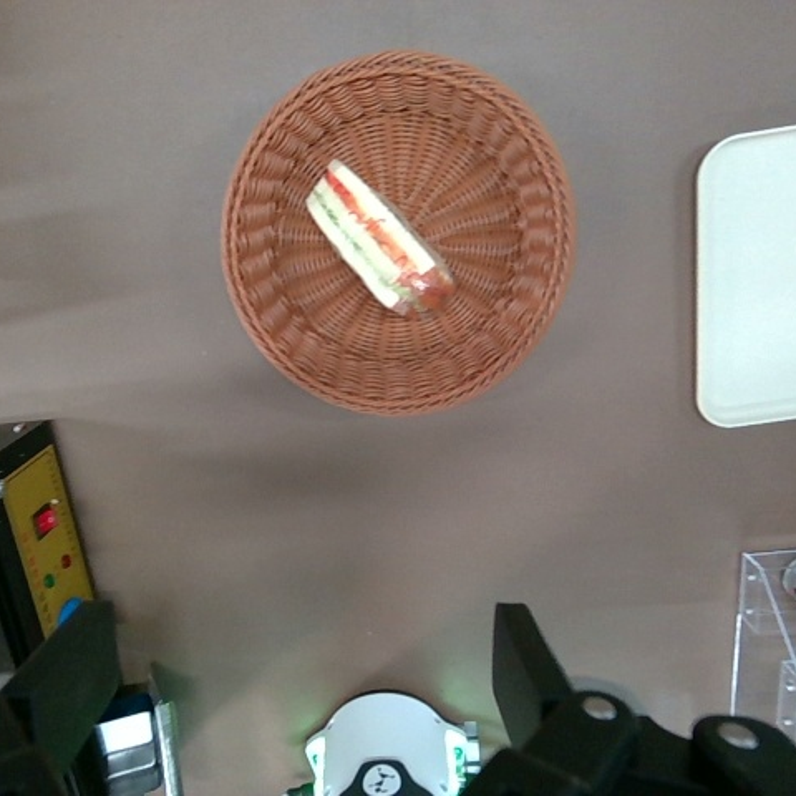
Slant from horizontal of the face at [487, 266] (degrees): 2
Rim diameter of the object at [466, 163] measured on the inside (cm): 27
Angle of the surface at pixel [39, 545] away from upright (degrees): 0
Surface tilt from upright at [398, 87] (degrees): 26
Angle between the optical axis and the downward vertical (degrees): 17
